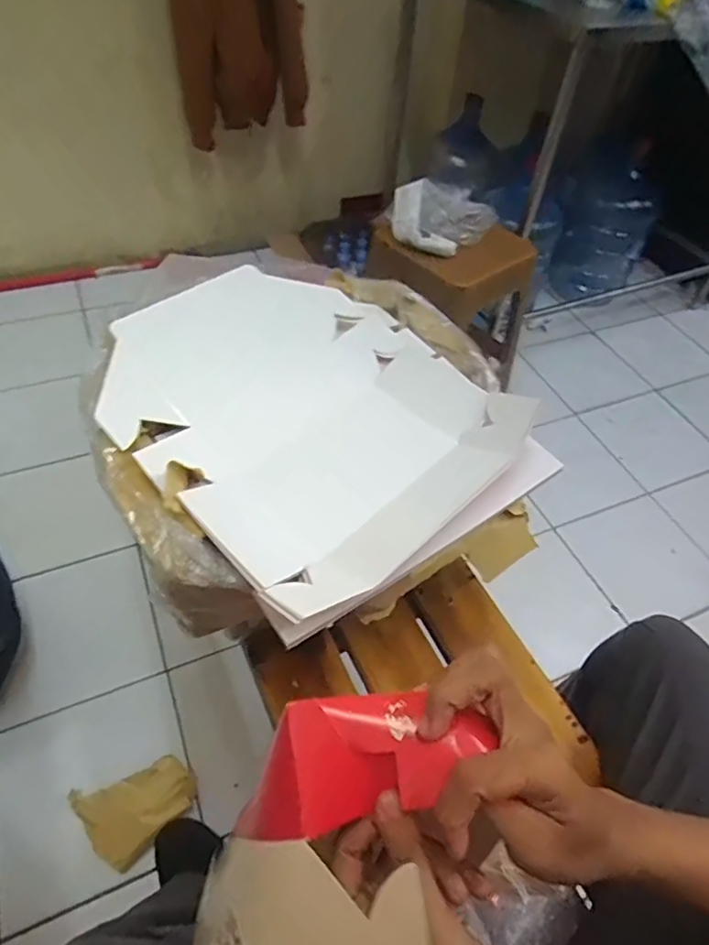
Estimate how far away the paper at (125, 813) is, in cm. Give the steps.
Edge pixels: (87, 836), (196, 780)
Real size ≈ 19.9 cm
Size in the image = √((196 − 87)² + (836 − 780)²) = 123 px
Focal length ≈ 570 px
Distance = focal length × real size / size in the image = 570 × 19.9 / 123 = 92.2 cm
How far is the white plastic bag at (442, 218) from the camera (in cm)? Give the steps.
Edge pixels: (395, 189), (492, 226)
Real size ≈ 22.2 cm
Size in the image = √((492 − 395)² + (226 − 189)²) = 104 px
Distance = focal length × real size / size in the image = 570 × 22.2 / 104 = 121.7 cm
